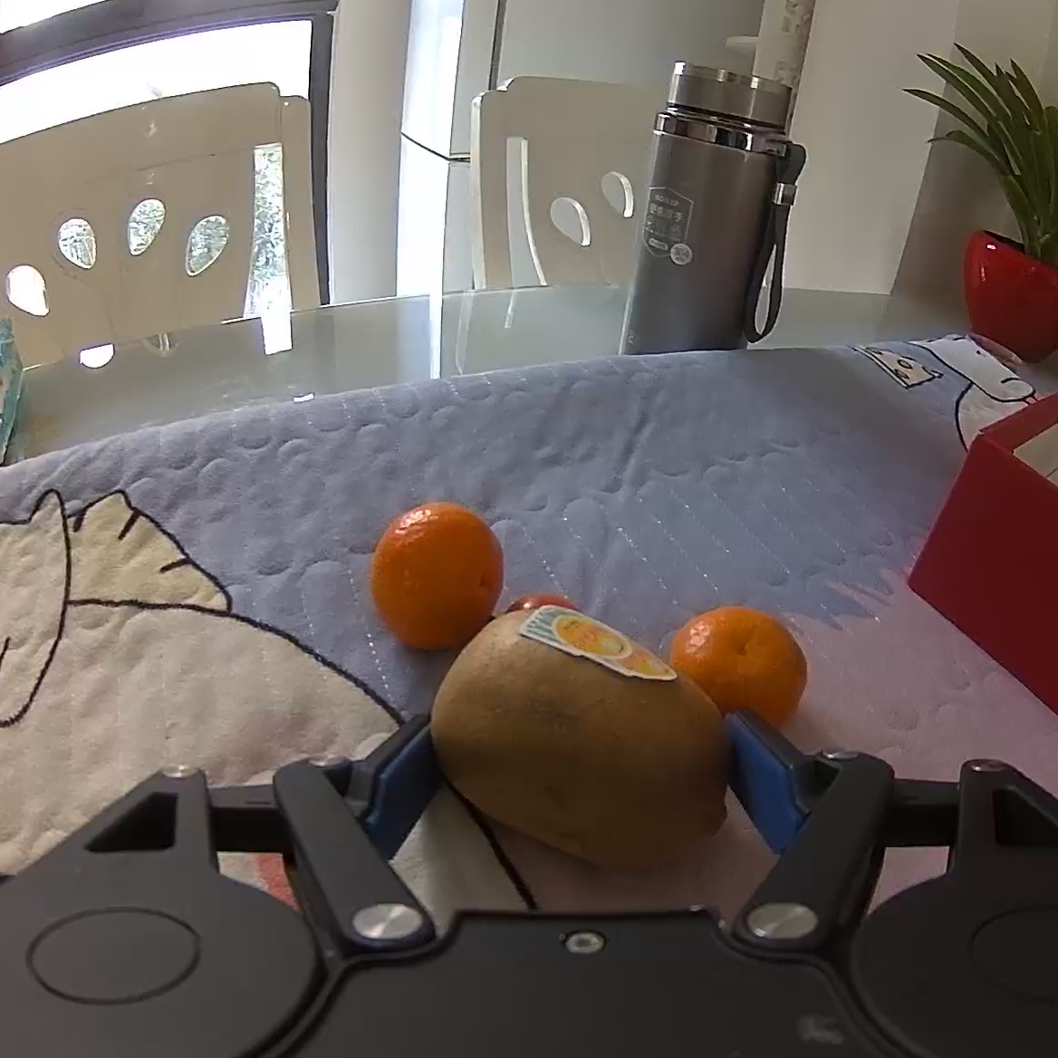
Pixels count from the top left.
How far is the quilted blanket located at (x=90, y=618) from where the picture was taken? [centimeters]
about 16.8 cm
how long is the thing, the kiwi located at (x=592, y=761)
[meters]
about 0.060 m
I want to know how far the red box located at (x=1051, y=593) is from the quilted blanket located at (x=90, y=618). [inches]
about 12.1 in
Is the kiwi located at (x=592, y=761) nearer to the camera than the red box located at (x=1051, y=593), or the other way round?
the kiwi
